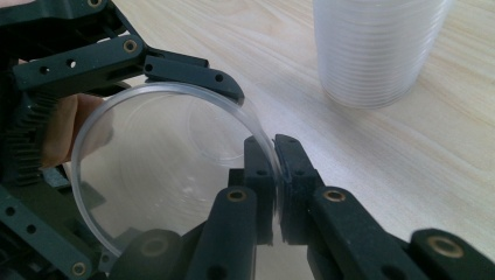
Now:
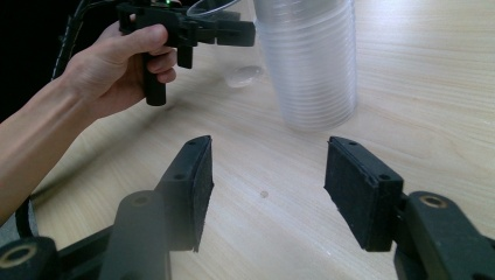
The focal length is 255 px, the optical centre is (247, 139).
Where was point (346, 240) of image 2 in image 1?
hidden
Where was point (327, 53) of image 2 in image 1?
[406, 30]
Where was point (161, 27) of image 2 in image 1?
out of view
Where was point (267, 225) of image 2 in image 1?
hidden
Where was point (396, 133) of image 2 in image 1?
[456, 129]
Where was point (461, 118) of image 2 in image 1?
out of view
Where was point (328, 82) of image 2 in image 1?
[393, 62]
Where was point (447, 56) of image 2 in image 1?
out of view
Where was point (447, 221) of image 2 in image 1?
on the gripper
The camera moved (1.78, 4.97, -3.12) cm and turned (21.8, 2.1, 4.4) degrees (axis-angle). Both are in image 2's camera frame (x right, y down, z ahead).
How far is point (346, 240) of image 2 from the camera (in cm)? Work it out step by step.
Same point in image 1: hidden, so can't triangulate
Estimated depth ~ 15.0 cm
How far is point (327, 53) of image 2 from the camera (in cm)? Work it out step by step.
Same point in image 1: (406, 30)
Lens distortion: small
With the camera's turn undone = (406, 30) rotated by (-21.8, -2.1, -4.4) degrees = (376, 124)
Disparity in y = 124 - 53 = 71 px
Pixels from centre = 124 - 139 = -15 px
Depth = (focal length * move down - pixels from centre * move ahead) / disparity = (255 * 4.97 - (-15) * (-3.12)) / 71 = (1267.35 - 46.8) / 71 = 1220.55 / 71 = 17.2 cm
